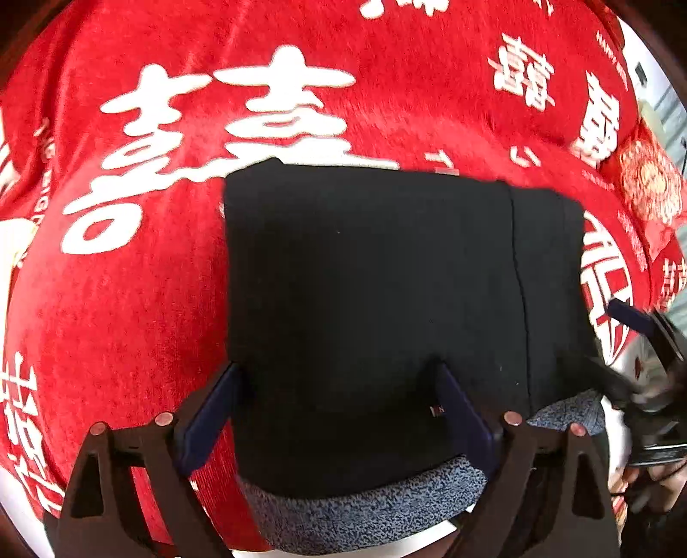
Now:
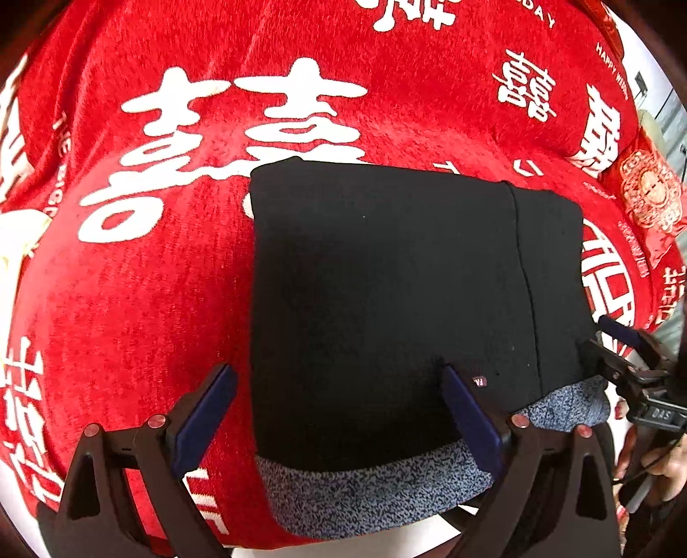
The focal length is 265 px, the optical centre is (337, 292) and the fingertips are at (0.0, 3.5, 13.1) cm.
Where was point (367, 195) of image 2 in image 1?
[346, 200]
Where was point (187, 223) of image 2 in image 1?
[166, 231]
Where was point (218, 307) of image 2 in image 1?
[197, 322]
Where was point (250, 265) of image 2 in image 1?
[226, 277]
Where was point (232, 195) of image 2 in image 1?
[209, 199]
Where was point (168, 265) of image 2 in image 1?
[147, 277]
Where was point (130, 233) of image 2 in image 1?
[111, 244]
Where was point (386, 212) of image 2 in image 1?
[368, 217]
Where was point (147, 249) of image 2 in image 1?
[127, 260]
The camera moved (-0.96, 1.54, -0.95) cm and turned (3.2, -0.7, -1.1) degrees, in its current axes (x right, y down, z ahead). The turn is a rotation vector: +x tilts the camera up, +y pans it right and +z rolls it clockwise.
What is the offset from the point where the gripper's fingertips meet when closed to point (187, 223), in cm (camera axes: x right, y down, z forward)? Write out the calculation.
Same point in image 1: (166, 231)
Lens distortion: too large to triangulate
Depth by eye ~ 18.4 cm
Right of the camera ~ -12.0 cm
Down from the camera ~ -5.5 cm
Offset = (right, down, depth) - fingertips = (-12.0, -5.5, 18.4) - (0.0, 3.5, 13.1) = (-12.0, -9.0, 5.3) cm
Between the fingers? no
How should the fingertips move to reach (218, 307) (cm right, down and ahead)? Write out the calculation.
Same point in image 1: (197, 322)
Lens distortion: too large to triangulate
Depth by eye ~ 15.9 cm
Right of the camera ~ -7.6 cm
Down from the camera ~ 1.0 cm
Offset = (right, down, depth) - fingertips = (-7.6, 1.0, 15.9) - (0.0, 3.5, 13.1) = (-7.6, -2.5, 2.8) cm
Between the fingers? no
